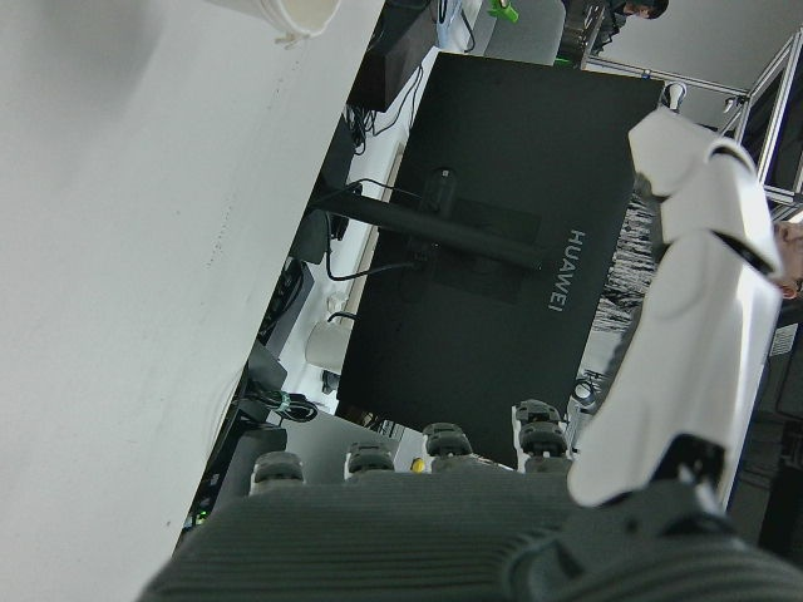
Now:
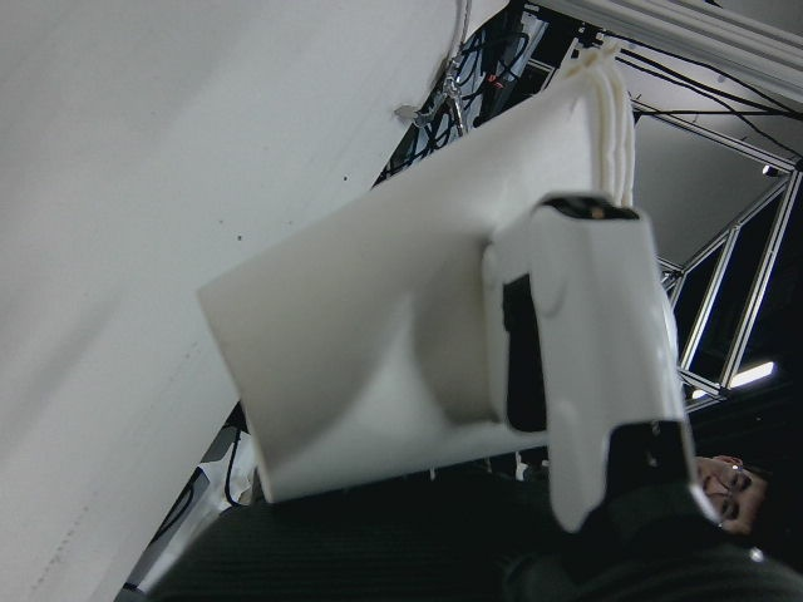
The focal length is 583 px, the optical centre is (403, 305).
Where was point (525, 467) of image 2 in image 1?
out of view
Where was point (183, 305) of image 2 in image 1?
[266, 35]
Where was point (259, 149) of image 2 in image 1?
out of view
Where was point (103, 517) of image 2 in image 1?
[240, 225]
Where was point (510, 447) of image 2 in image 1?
out of view
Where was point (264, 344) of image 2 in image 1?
out of view
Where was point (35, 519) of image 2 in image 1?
[197, 196]
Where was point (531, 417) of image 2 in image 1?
out of view
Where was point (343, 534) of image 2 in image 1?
on the gripper
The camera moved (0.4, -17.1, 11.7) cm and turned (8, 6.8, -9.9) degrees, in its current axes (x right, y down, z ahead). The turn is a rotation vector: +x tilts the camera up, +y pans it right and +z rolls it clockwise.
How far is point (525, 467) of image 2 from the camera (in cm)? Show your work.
In image 1: out of view, so can't triangulate
Estimated depth ≈ 16.2 cm
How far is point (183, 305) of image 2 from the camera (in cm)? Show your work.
In image 1: (266, 35)
Lens distortion: small
Corrected for the turn = (266, 35) rotated by (-8, -6.8, 9.9) degrees = (242, 97)
Disparity in y = 97 − 305 = -208 px
Pixels from centre = 97 − 305 = -208 px
Depth = (focal length × move down − pixels from centre × move ahead) / disparity = (583 × (-17.1) − (-208) × 11.7) / (-208) = (-9969.3 − (-2433.6)) / (-208) = -7535.7 / (-208) = 36.2 cm
